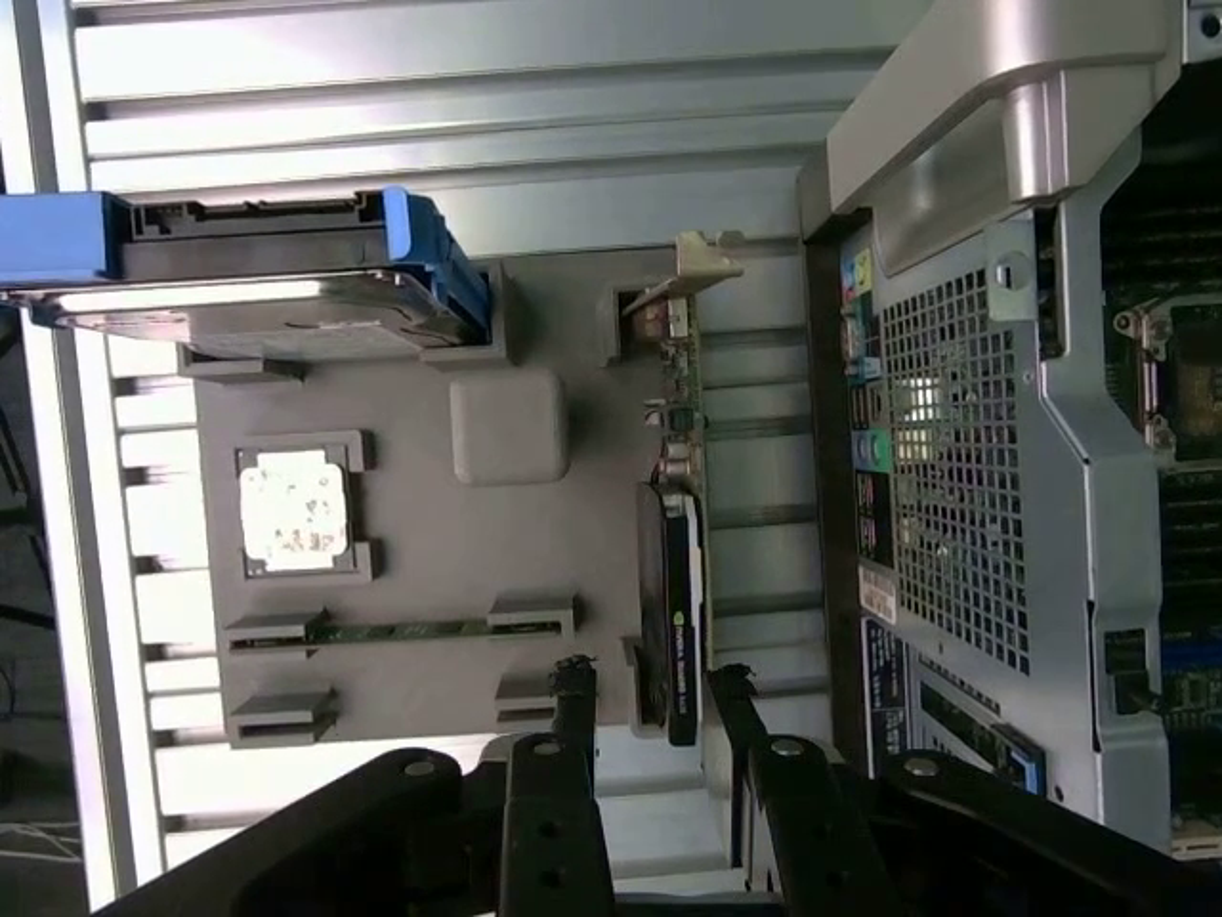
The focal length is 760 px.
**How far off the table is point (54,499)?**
0.0 cm

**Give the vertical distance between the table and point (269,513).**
2.1 cm

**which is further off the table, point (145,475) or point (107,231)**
Point (107,231)

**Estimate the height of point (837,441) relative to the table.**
1.7 cm

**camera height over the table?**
33.4 cm

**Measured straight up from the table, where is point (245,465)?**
1.8 cm

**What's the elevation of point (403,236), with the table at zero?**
16.5 cm

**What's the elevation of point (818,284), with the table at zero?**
1.6 cm

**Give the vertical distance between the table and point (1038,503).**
14.8 cm

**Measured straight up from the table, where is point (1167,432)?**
1.7 cm

